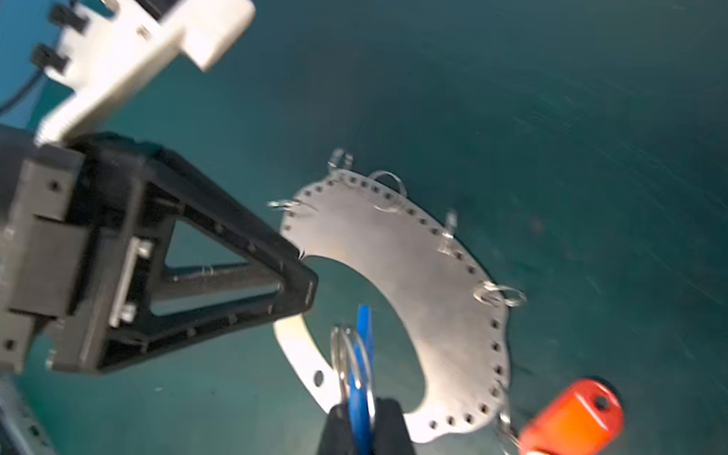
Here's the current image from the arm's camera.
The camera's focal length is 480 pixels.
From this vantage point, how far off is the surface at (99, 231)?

154 mm

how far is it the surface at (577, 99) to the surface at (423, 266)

116 mm

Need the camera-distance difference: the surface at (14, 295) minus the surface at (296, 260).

-52 mm

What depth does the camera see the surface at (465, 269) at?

264 mm

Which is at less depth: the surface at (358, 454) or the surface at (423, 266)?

The surface at (358, 454)

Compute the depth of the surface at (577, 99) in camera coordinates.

246 mm

